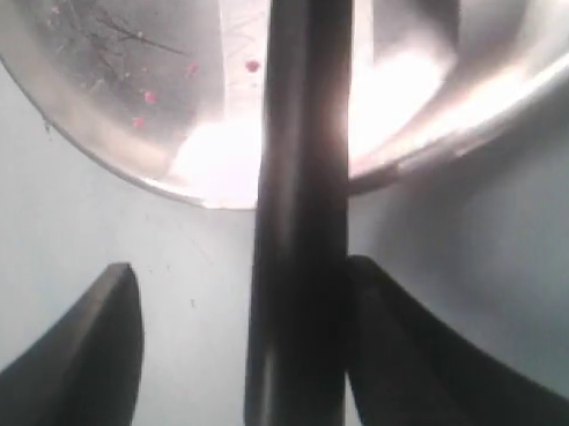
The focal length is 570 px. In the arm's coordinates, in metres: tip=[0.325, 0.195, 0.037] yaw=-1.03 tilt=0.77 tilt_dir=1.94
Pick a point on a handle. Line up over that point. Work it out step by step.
Handle: pixel (302, 279)
Going straight down, the gripper lands at: (338, 290)
Error right in the picture ≈ 0.018 m (measured parallel to the ground, though from here the point appears left of the landing spot)
Error up in the picture ≈ 0.021 m
Picture right, in the arm's axes = (cos(yaw), sin(yaw)) = (cos(-1.03), sin(-1.03)) = (0.515, -0.857)
Picture up, in the arm's axes = (-sin(yaw), cos(yaw)) = (0.857, 0.515)
Move = error right × picture right + error up × picture up = 0.018 × (0.515, -0.857) + 0.021 × (0.857, 0.515) = (0.027, -0.005) m
Target = tip + move = (0.325, 0.195) + (0.027, -0.005) = (0.352, 0.190) m
Distance to move = √(0.027² + (-0.005)²) = 0.027 m
Lined up to begin with (within 0.02 m)? 0.027 ≥ 0.02, so no
